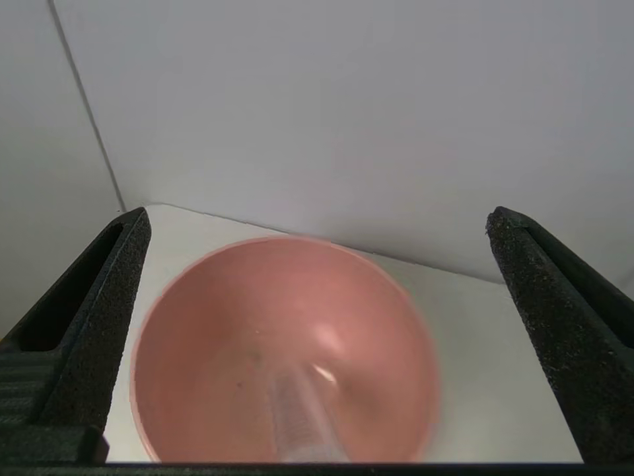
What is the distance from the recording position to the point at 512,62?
0.223 meters

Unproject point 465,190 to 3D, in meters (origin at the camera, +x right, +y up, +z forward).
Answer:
(0.098, 0.032, 0.291)

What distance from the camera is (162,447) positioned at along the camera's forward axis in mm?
184

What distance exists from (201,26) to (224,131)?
7.1 cm

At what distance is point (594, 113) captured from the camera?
236 millimetres

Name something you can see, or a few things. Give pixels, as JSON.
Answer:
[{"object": "empty-looking tube", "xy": [299, 413]}]

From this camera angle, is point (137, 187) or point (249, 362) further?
point (137, 187)

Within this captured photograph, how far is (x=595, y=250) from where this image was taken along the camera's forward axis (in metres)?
0.310

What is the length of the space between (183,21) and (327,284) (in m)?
0.176

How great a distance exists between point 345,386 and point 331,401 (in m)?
0.013

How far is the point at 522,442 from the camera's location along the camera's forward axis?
26.8 centimetres

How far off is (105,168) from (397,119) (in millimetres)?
235

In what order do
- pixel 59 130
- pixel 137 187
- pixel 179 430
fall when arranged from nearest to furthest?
pixel 179 430 < pixel 59 130 < pixel 137 187

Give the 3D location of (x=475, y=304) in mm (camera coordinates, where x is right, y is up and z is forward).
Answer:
(118, -50, 330)

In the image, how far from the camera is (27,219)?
16.12 inches

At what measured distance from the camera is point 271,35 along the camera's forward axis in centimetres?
23.2

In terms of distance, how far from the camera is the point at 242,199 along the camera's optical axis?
1.112 ft

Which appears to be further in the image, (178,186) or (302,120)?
(178,186)
